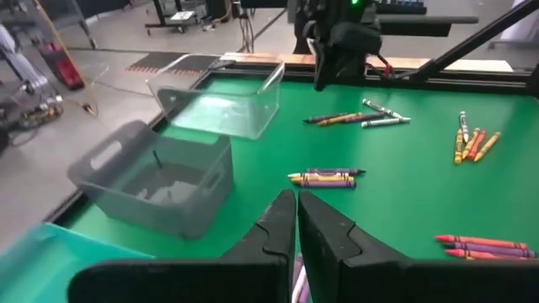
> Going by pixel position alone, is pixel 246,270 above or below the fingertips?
below
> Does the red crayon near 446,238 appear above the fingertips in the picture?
no
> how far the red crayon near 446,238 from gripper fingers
299 mm
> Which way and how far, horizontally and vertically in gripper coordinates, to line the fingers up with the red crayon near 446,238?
right: 196 mm, down: 148 mm
